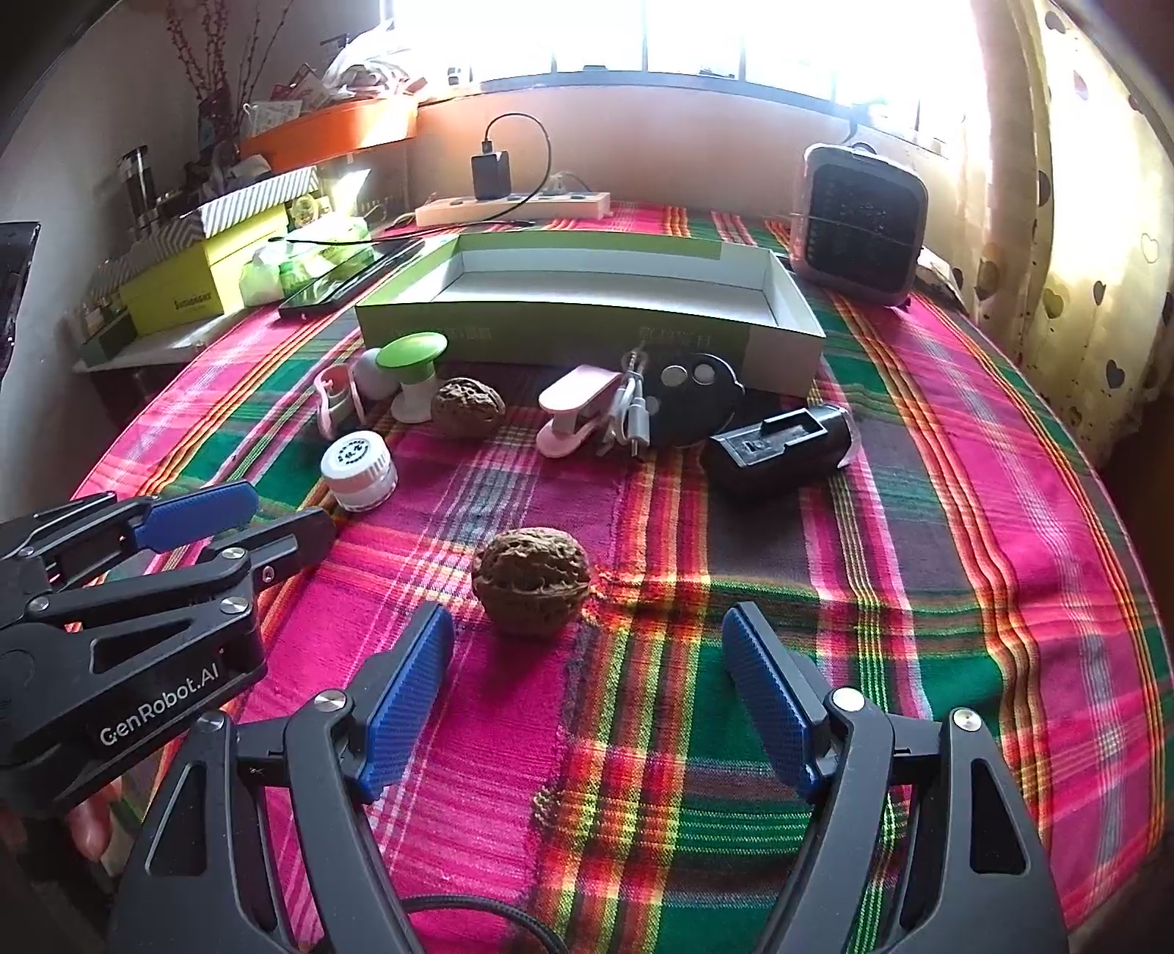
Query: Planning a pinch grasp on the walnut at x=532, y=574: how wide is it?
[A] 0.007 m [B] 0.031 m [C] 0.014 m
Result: B
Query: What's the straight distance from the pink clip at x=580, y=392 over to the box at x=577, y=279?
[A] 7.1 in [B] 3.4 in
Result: A
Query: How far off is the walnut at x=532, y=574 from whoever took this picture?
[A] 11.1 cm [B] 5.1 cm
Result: A
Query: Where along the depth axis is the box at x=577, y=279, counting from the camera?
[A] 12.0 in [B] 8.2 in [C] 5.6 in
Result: A
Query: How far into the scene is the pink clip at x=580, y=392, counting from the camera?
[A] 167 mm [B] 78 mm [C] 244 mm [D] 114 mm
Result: A
